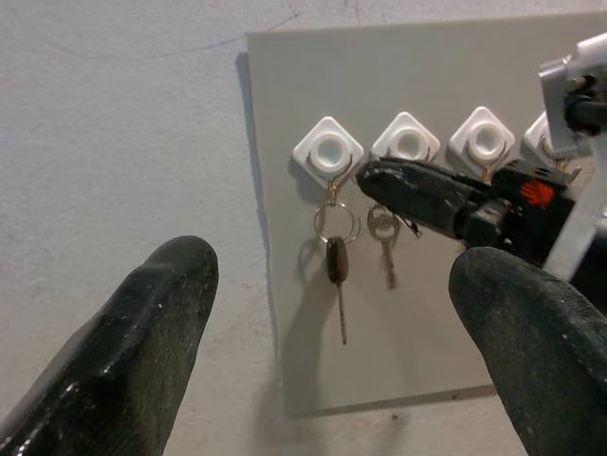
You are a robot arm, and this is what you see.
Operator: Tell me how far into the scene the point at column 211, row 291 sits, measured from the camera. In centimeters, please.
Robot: 9.9 centimeters
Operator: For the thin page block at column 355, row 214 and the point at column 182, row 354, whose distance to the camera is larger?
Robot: I can't tell, because I don't see any thin page block.
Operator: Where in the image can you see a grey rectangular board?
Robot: column 403, row 238
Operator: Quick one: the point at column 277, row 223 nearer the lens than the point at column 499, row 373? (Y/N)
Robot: N
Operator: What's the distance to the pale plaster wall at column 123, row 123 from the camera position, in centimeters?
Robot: 25.8 centimeters
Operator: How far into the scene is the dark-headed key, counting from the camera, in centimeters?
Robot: 25.8 centimeters
